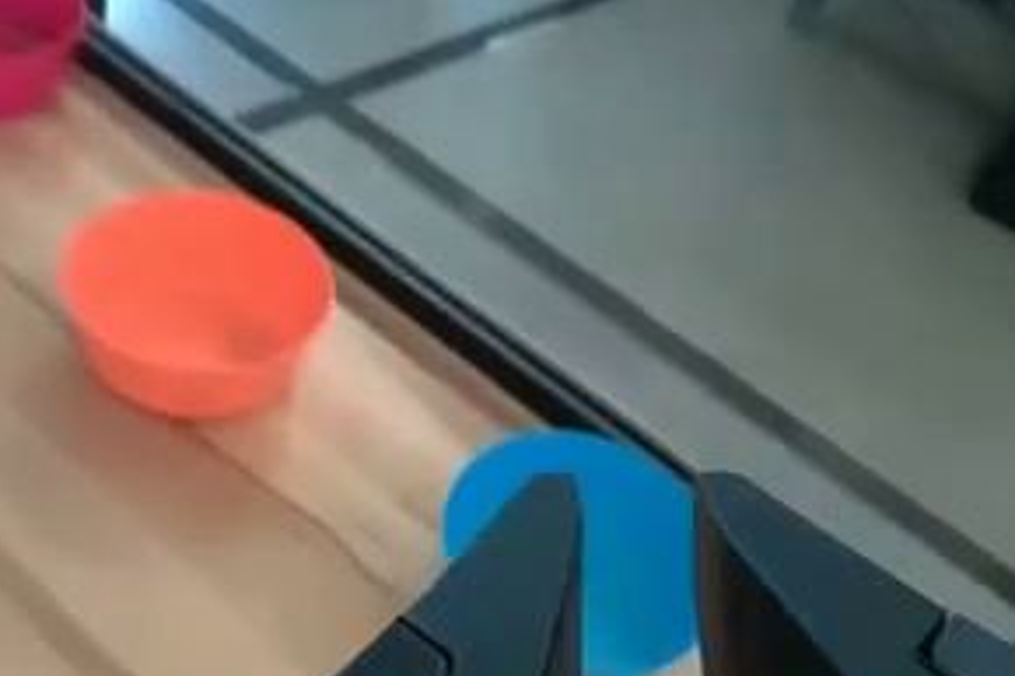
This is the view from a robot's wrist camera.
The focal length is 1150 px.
Width-wise, the orange bowl at x=197, y=278 comes in at 11.3 cm.
The orange bowl at x=197, y=278 appears at a camera distance of 55.7 cm.
In camera coordinates, the small round blue plastic bowl at x=642, y=621 has a depth of 48.1 cm.
